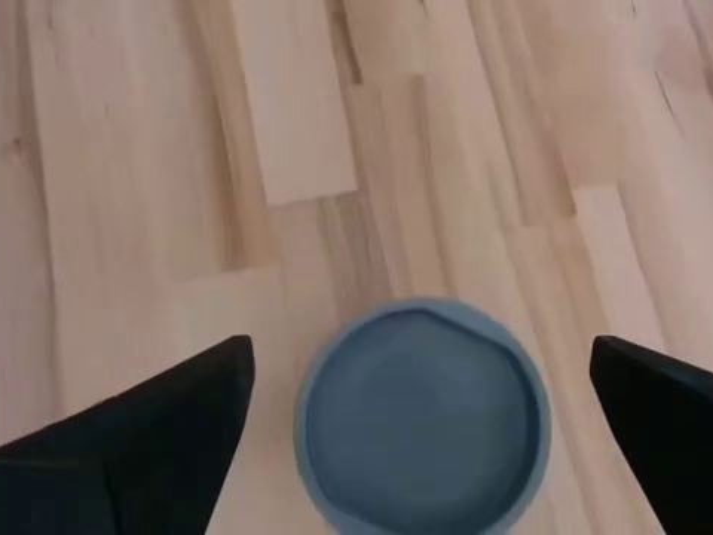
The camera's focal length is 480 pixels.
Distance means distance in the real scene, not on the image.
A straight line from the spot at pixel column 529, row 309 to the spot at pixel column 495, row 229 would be 1.6 inches long.
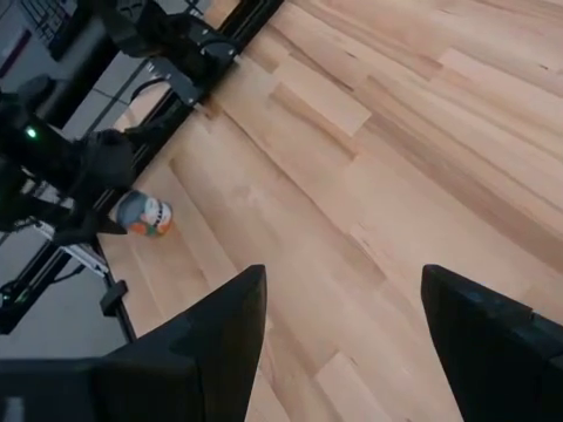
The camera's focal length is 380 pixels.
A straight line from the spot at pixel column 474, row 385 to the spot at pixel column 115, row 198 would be 29.0 inches long.
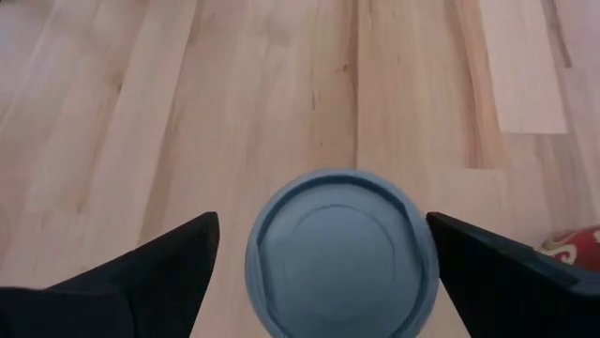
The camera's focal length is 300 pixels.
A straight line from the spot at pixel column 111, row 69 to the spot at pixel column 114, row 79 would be 0.4 inches long.
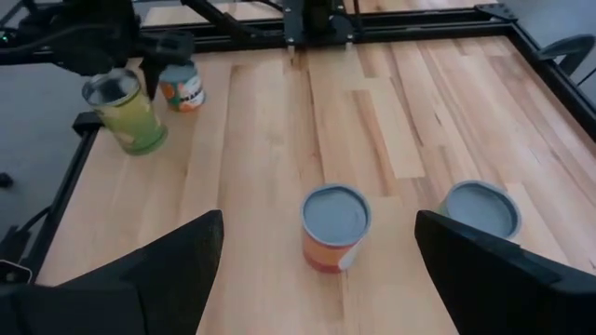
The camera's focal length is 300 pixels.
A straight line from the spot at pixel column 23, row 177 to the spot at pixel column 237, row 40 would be 59.7 inches long.
